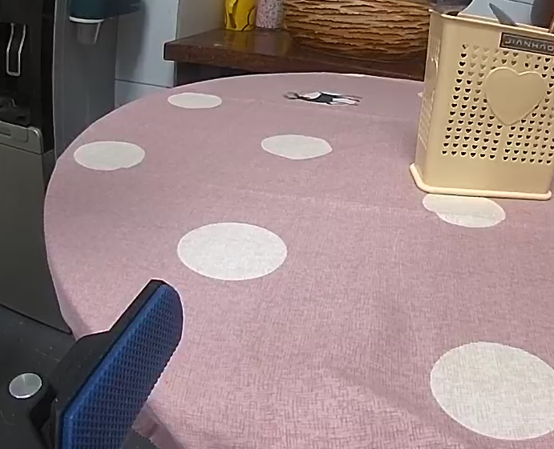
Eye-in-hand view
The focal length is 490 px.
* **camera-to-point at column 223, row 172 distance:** 43 cm
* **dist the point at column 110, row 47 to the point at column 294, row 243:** 93 cm
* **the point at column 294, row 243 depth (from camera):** 33 cm
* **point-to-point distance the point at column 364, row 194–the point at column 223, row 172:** 12 cm
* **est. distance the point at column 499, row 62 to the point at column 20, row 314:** 128 cm
